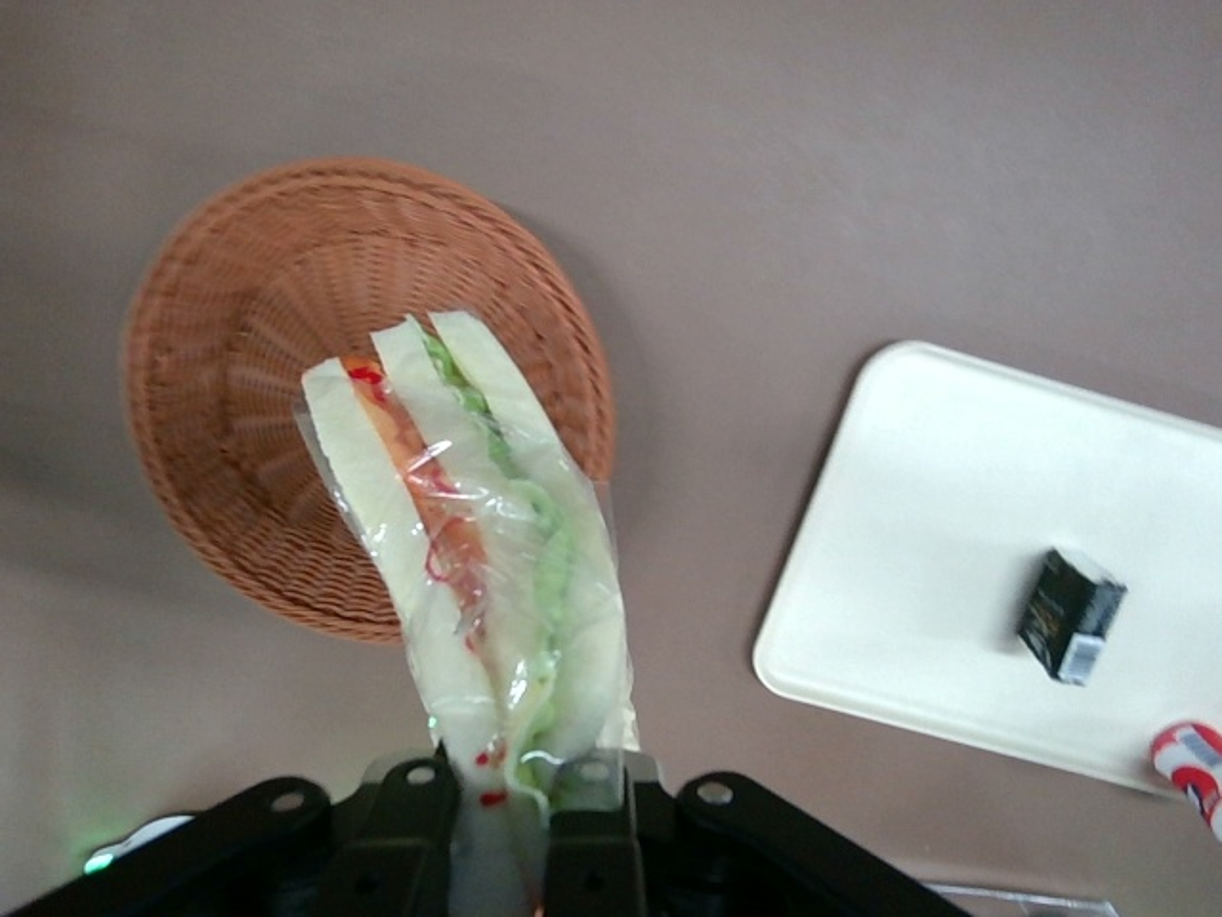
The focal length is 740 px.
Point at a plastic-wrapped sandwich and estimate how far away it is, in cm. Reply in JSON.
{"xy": [482, 526], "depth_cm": 13.2}
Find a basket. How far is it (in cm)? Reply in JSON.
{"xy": [316, 253], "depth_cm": 45.3}
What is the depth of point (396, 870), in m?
0.086
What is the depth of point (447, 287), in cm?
45.6
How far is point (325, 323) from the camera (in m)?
0.466
